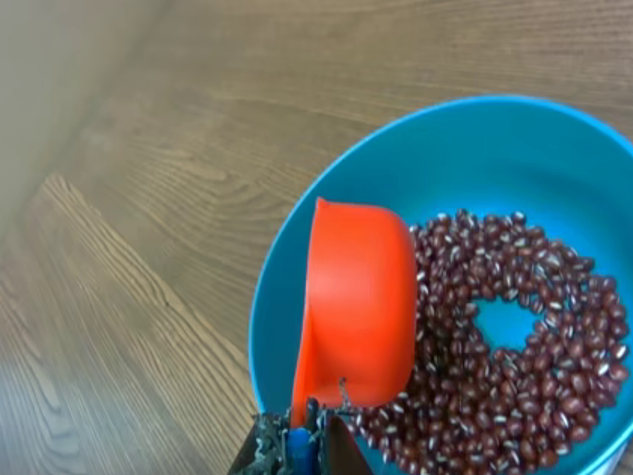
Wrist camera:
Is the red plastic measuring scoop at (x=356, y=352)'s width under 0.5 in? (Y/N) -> N
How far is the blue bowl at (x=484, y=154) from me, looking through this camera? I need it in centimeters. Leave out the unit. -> 22.5
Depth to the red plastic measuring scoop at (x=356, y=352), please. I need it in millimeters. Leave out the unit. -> 126
